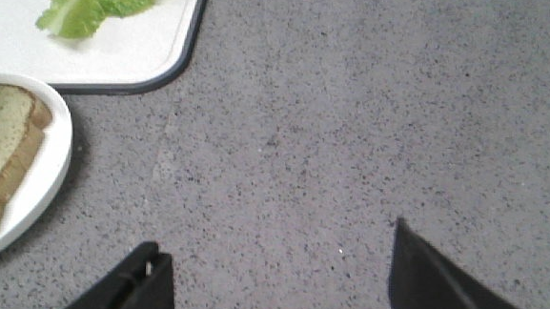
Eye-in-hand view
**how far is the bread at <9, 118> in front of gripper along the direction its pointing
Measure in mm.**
Approx. 231 mm.

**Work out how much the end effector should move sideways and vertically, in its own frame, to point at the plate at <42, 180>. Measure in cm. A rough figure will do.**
Shift 16 cm left and 7 cm down.

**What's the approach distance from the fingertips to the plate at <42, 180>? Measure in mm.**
201 mm along the approach axis.

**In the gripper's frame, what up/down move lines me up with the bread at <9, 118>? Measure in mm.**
It's 34 mm down.

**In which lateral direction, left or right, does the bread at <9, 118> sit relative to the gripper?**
The answer is left.

